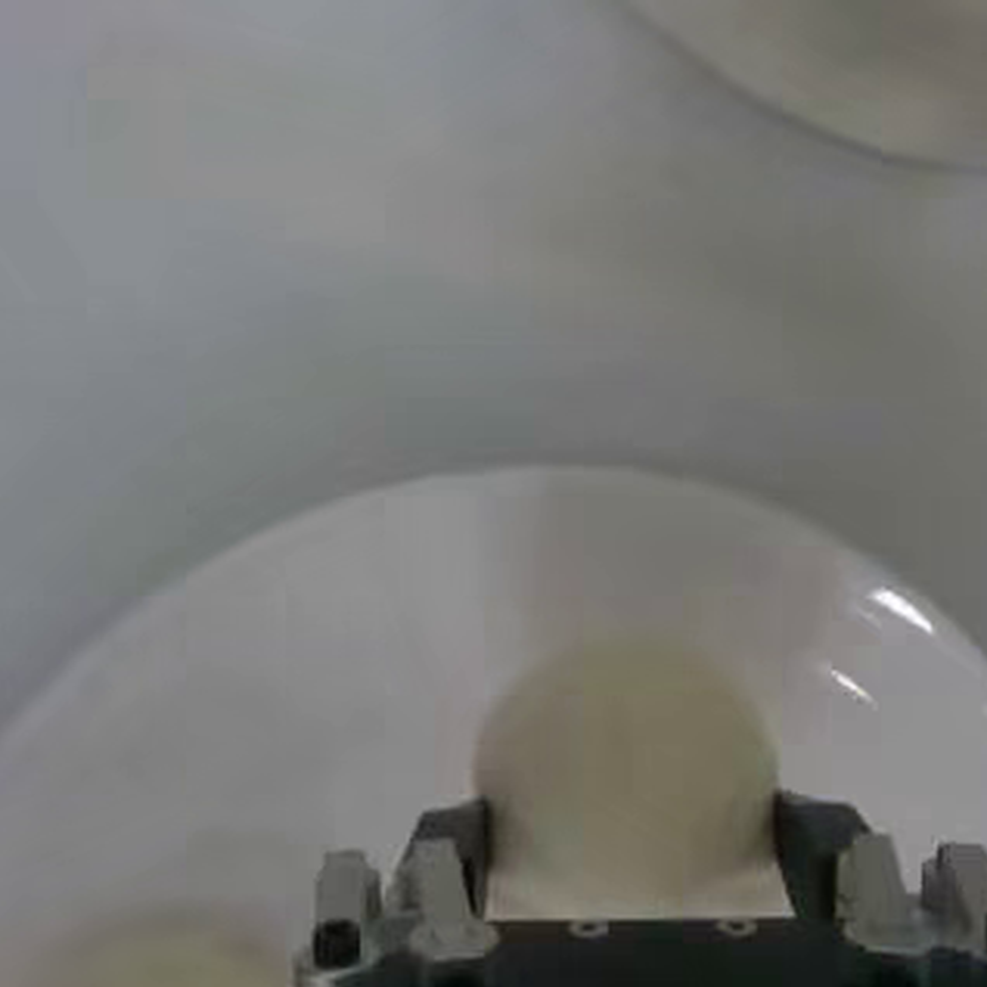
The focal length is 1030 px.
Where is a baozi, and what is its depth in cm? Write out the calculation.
Pixel: (631, 752)
Edges: (476, 786), (777, 769)
Size in the image = sqrt((777 - 476)**2 + (786 - 769)**2) = 301 px
True size ~ 6.7 cm
Depth = focal length * true size / size in the image = 1030 * 6.7 / 301 = 22.9 cm
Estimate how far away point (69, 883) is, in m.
0.234
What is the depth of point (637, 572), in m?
0.250
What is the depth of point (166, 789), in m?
0.237
